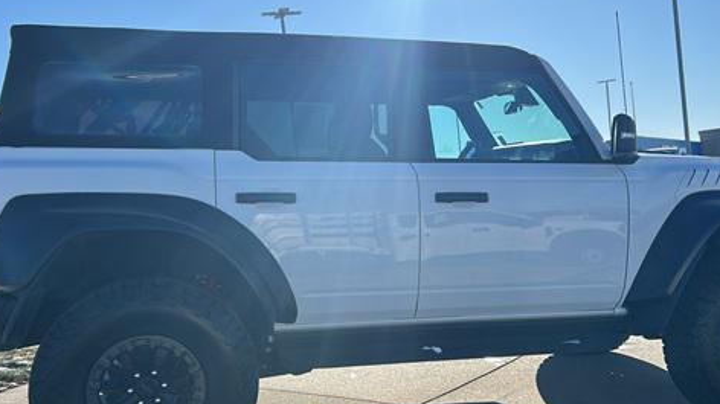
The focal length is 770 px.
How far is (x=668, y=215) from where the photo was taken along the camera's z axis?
3.98m

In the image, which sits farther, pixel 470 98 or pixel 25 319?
pixel 470 98

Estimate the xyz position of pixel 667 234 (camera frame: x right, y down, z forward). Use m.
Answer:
(1.61, 0.17, 3.95)

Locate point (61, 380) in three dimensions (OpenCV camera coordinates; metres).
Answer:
(-1.23, 0.74, 3.19)

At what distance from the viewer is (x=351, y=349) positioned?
3.67m

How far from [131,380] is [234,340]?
1.49ft

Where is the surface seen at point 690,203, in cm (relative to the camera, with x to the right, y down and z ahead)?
(175, 1, 400)

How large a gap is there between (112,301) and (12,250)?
45cm

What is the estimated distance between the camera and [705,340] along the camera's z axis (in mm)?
3885

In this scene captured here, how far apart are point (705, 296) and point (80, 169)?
3.14 m

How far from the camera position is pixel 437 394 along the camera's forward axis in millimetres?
4836

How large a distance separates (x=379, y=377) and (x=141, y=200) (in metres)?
2.57

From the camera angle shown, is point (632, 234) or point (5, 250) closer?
point (5, 250)

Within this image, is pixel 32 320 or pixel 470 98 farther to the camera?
pixel 470 98

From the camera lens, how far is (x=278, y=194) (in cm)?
349

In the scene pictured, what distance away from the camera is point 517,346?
12.7 feet

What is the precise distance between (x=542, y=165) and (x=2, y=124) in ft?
8.31

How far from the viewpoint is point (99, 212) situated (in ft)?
10.9

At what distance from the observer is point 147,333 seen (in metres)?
3.30

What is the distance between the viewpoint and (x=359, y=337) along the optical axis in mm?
3654

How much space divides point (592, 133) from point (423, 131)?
0.96 m
